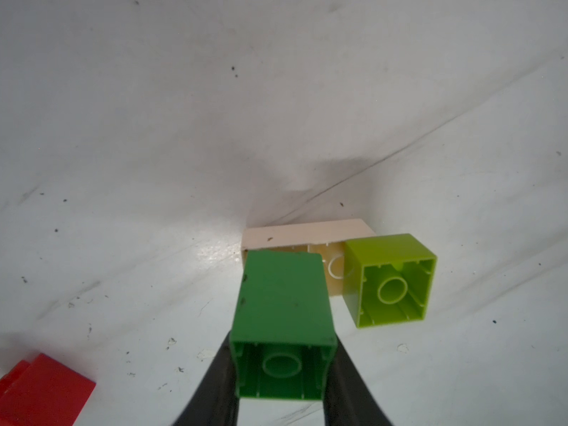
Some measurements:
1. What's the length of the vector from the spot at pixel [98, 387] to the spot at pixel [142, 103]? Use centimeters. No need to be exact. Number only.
18
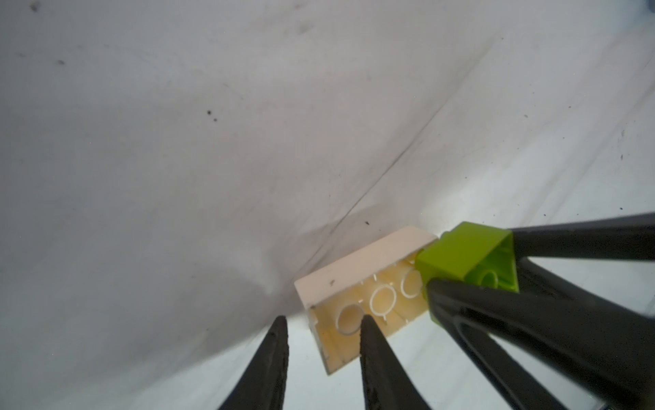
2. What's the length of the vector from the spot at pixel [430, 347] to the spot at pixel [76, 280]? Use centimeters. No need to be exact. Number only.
17
